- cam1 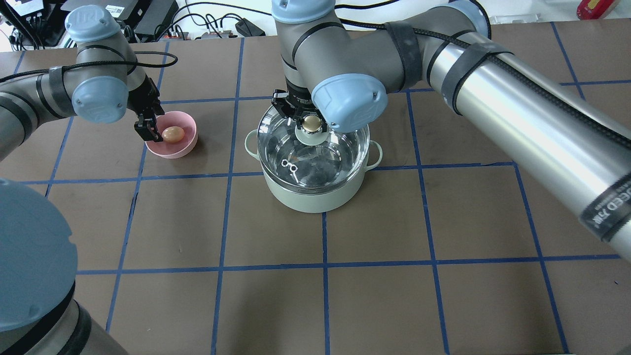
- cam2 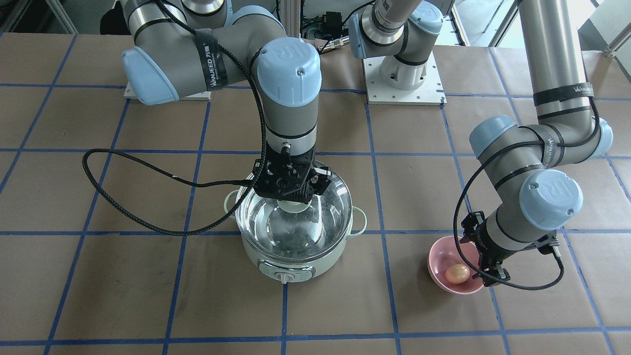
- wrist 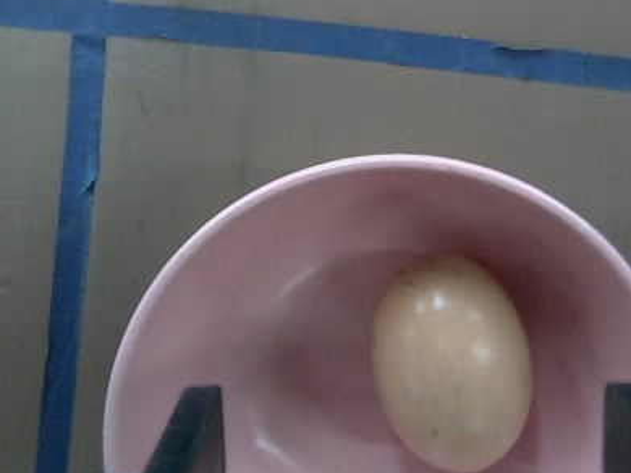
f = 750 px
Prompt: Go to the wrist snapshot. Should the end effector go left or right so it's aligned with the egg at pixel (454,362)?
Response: The egg at pixel (454,362)? right.

